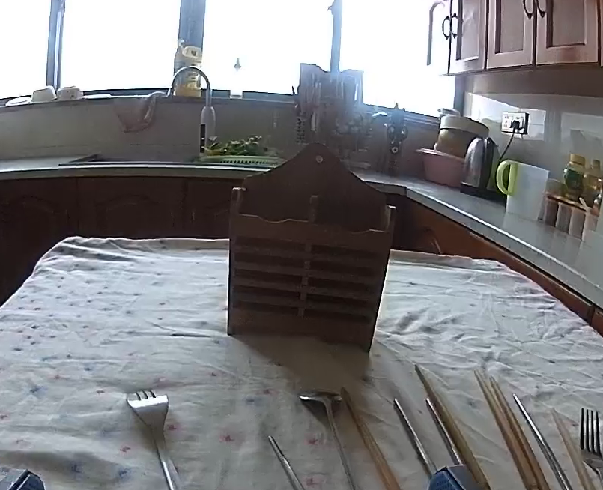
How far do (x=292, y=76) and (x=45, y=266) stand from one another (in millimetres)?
1741

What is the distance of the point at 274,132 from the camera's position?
6.286ft

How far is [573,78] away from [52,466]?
59.27 inches

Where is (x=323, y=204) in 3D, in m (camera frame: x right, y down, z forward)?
(0.023, -0.040, 0.461)

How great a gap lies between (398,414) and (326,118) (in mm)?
1576

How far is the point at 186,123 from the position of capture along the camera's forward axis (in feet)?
6.060

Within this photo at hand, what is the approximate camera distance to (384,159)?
186.2 cm

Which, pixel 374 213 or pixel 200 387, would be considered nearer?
pixel 200 387

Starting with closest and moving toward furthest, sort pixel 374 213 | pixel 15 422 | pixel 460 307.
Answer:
pixel 15 422
pixel 374 213
pixel 460 307

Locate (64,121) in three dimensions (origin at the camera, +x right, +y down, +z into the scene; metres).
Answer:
(-0.992, -0.580, 1.783)

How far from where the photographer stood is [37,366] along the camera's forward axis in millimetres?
325

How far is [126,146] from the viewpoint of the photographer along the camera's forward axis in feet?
6.022

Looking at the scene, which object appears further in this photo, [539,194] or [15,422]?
[539,194]

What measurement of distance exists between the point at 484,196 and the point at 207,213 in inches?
38.40

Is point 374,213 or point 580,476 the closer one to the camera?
point 580,476

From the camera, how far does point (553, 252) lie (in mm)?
810

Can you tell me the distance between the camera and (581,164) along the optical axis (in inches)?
50.92

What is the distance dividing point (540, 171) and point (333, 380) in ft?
3.774

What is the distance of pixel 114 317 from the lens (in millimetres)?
433

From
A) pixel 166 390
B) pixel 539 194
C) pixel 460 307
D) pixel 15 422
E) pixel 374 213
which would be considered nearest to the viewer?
pixel 15 422

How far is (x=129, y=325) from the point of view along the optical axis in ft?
1.378

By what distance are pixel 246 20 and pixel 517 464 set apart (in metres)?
2.124

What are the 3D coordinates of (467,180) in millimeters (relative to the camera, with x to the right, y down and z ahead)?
(616, -258, 1643)
